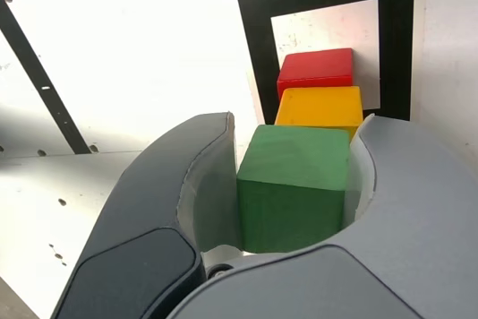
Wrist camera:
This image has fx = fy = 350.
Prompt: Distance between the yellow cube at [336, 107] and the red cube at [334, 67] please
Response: 3.8 cm

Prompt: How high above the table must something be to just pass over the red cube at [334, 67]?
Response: 3.8 cm

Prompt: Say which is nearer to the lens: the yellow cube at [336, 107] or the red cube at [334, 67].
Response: the yellow cube

